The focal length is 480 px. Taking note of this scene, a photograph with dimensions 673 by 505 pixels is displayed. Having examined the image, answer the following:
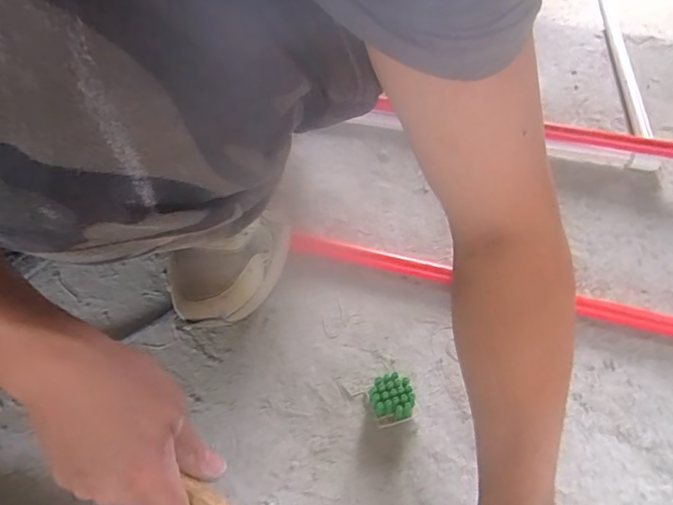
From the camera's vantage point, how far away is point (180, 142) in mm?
144

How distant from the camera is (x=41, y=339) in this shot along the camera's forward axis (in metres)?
0.300

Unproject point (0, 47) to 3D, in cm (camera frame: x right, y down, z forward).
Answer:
(-7.6, -4.6, 11.1)

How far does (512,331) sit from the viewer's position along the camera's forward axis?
0.311 m

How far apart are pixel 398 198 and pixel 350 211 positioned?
63 millimetres

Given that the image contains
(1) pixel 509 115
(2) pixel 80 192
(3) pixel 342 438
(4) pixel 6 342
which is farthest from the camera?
(3) pixel 342 438

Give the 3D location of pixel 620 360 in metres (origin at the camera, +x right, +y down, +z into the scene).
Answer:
(0.282, 0.108, 0.470)

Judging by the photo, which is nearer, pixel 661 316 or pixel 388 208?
pixel 661 316

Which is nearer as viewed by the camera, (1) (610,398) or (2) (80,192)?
(2) (80,192)

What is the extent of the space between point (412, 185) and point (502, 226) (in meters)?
0.323

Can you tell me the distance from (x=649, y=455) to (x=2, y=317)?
1.694 ft

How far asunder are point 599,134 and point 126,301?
60.9cm

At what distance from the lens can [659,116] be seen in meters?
0.692

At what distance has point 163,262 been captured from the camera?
0.548 meters

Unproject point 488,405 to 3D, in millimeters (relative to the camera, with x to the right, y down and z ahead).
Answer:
(108, 109, 338)

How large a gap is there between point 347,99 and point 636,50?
2.685ft

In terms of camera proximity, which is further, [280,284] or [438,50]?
[280,284]

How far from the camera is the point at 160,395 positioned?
1.049 ft

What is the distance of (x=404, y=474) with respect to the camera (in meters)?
0.414

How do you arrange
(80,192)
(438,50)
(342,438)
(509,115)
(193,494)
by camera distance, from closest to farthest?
(80,192) < (438,50) < (509,115) < (193,494) < (342,438)

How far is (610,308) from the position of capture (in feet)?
1.649

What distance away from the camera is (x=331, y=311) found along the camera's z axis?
51.0 centimetres

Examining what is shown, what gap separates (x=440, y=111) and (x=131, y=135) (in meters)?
0.154
